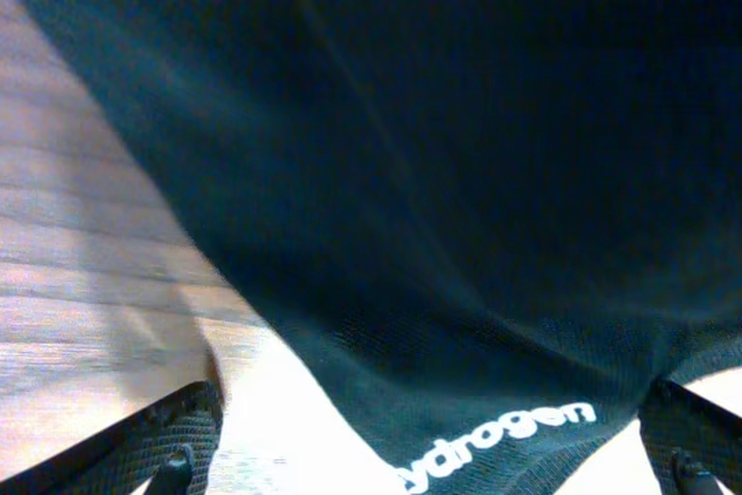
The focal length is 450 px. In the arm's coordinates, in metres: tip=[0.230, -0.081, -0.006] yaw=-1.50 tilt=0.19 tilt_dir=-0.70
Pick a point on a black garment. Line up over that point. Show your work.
Black garment: pixel (522, 197)
Going straight down, the gripper lands at: (424, 385)
Offset right in the image ≈ 0.020 m
Offset up in the image ≈ 0.044 m
Image right, in the arm's axes = (cos(yaw), sin(yaw)) = (cos(-1.50), sin(-1.50)) = (0.071, -0.997)
Image up, in the arm's axes = (-sin(yaw), cos(yaw)) = (0.997, 0.071)
Move = offset right × image right + offset up × image up = 0.020 × (0.071, -0.997) + 0.044 × (0.997, 0.071) = (0.045, -0.017) m
New position = tip + move = (0.230, -0.081) + (0.045, -0.017) = (0.275, -0.098) m
Distance to move = √(0.045² + (-0.017)²) = 0.048 m
Lined up before the move (within 0.02 m)? 0.048 ≥ 0.02, so no
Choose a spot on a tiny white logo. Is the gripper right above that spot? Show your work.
Tiny white logo: pixel (450, 454)
Going straight down, the gripper lands at: (424, 385)
Offset right in the image ≈ 0.007 m
Offset up in the image ≈ -0.019 m
Image right, in the arm's axes = (cos(yaw), sin(yaw)) = (cos(-1.50), sin(-1.50)) = (0.071, -0.997)
Image up, in the arm's axes = (-sin(yaw), cos(yaw)) = (0.997, 0.071)
Move = offset right × image right + offset up × image up = 0.007 × (0.071, -0.997) + (-0.019) × (0.997, 0.071) = (-0.018, -0.008) m
New position = tip + move = (0.230, -0.081) + (-0.018, -0.008) = (0.212, -0.089) m
Distance to move = √((-0.018)² + (-0.008)²) = 0.01970 m
Lined up (within 0.02 m)? 0.01970 < 0.02, so yes
